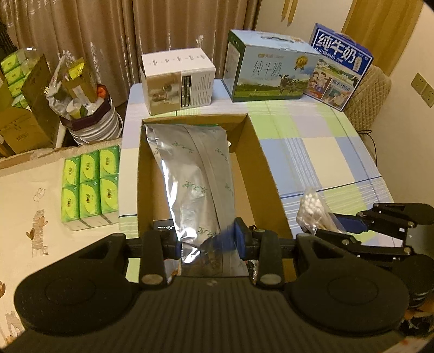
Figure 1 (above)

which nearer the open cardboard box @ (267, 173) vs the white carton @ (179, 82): The open cardboard box.
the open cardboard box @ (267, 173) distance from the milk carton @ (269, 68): 14.0 inches.
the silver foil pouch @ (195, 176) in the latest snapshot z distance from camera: 5.0 inches.
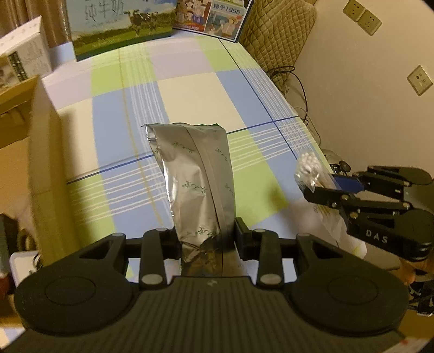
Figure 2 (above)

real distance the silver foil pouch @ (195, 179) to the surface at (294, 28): 34.8 inches.
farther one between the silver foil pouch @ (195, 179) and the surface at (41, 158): The surface at (41, 158).
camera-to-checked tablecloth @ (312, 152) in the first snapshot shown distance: 20.9 inches.
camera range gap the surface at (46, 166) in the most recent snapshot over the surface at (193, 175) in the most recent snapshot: 2.9 inches.
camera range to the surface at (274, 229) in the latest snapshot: 12.9 inches.
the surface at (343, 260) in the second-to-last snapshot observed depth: 2.4 inches.
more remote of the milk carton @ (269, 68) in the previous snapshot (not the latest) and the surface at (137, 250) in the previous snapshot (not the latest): The milk carton @ (269, 68) in the previous snapshot (not the latest).
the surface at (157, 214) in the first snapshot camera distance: 15.5 inches.
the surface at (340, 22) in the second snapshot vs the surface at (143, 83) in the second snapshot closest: The surface at (143, 83) in the second snapshot.
